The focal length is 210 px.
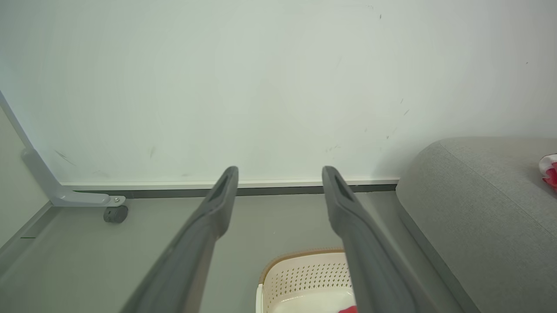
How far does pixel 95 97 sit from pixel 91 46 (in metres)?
0.12

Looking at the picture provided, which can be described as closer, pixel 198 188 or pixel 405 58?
pixel 405 58

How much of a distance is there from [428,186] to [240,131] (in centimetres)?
54.5

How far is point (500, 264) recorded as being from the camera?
386mm

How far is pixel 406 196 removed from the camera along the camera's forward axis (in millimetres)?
629

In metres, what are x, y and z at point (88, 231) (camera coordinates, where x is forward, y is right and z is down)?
(0.592, -0.564, 0.197)

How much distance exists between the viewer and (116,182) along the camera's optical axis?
0.67 m

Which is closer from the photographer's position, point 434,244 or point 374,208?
point 434,244

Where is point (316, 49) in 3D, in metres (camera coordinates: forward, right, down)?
(0.518, 0.091, -0.289)

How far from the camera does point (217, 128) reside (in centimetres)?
60.7

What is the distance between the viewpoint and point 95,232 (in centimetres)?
59.4

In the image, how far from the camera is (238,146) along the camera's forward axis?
0.65m

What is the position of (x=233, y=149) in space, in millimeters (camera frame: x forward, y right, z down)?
(652, -144, -51)

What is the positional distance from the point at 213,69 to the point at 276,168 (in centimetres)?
35.5

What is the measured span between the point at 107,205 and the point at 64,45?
0.43 m

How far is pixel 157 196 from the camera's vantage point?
713 mm

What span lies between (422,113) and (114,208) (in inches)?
39.17

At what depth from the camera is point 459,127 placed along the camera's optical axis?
2.318 ft

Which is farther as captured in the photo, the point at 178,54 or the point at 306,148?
the point at 306,148

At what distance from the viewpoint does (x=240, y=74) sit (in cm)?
53.0

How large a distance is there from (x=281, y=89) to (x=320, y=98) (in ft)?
0.37
